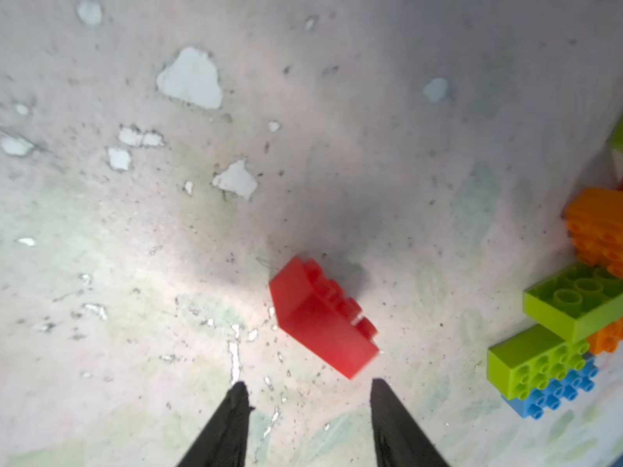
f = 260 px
1. Suppose the picture is rotated 360 degrees. Which side of the gripper would the orange top brick at (x=615, y=221) then be on, right or left?
right
2. Which side of the gripper, from the camera's view, would a correct description put the green brick at (x=576, y=302) on, left or right?
right
3. Which half of a non-mirrored copy of this photo contains the orange top brick at (x=615, y=221), left or right?
right
